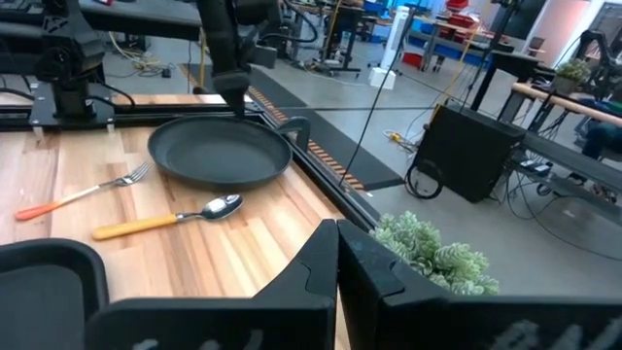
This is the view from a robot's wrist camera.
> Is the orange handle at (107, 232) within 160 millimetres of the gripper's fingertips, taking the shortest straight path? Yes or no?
No.
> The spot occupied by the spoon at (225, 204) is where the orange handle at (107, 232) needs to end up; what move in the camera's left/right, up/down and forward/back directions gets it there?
129 millimetres right, then 29 millimetres up, then 72 millimetres forward.
